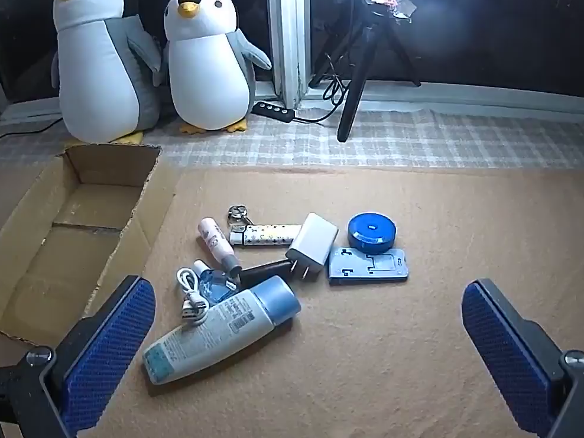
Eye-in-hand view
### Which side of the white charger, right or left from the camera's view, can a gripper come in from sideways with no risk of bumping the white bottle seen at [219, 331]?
right

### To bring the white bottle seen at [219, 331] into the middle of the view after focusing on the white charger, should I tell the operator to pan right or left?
left

